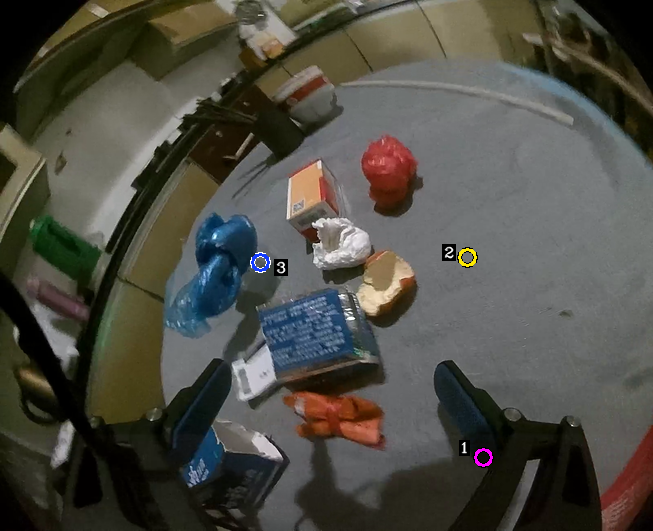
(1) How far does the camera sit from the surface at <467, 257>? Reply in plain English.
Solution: The photo places the surface at <467, 257> at a depth of 17.2cm.
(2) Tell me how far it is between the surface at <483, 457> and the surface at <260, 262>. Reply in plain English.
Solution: distance from the surface at <483, 457> to the surface at <260, 262> is roughly 30.9cm
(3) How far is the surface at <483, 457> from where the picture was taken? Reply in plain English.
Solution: From where the picture was taken, the surface at <483, 457> is about 5.9cm away.
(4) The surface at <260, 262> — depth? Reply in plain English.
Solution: The scene depth at the surface at <260, 262> is 31.8cm.
